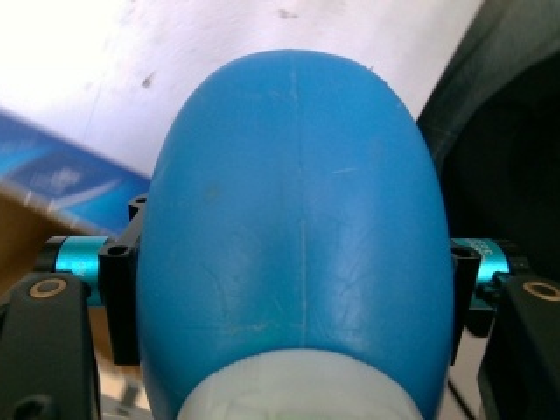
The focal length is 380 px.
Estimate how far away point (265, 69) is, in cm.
8.6
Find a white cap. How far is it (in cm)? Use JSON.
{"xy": [286, 384], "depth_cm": 5.5}
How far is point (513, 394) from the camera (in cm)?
6.6
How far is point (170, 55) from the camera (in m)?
0.362
